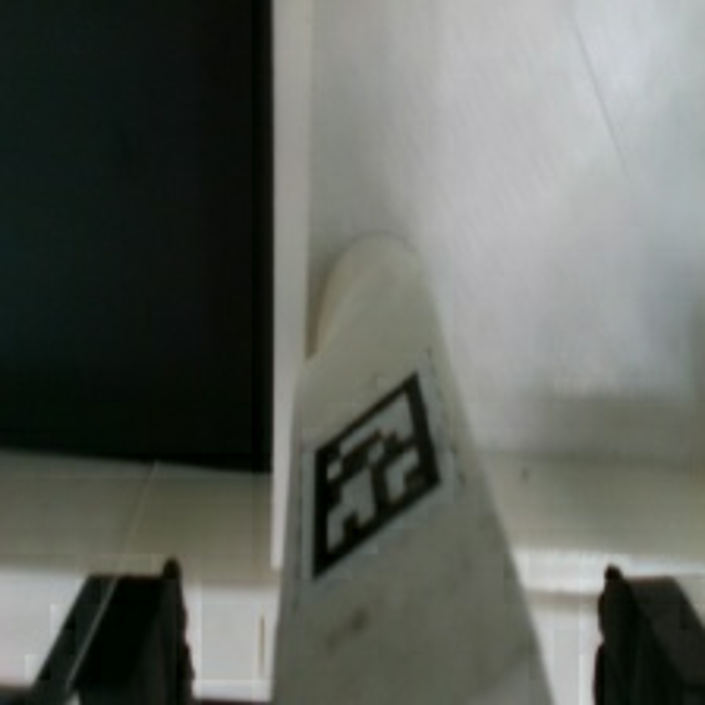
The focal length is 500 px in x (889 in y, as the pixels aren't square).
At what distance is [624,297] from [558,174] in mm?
30

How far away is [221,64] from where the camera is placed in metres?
0.120

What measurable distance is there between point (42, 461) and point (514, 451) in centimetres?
13.7

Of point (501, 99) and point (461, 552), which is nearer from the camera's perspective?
point (461, 552)

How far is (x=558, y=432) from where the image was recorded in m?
0.148

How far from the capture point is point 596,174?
130 millimetres

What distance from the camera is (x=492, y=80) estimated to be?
12.3 cm

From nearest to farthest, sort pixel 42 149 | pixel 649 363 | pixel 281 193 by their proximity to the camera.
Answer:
1. pixel 281 193
2. pixel 42 149
3. pixel 649 363

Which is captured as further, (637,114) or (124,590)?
(637,114)

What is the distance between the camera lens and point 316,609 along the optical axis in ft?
0.233

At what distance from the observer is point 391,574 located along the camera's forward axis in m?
0.069

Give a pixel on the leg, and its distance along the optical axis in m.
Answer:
(391, 442), 0.083 m

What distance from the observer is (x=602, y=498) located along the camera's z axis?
140 millimetres

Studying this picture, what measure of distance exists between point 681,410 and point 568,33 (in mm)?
75

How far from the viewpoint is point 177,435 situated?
0.143 m

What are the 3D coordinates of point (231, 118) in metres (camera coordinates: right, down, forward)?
(-0.031, -0.032, 0.123)

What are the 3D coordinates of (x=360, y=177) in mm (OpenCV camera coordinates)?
(1, -24, 127)

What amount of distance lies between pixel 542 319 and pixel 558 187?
0.069 feet
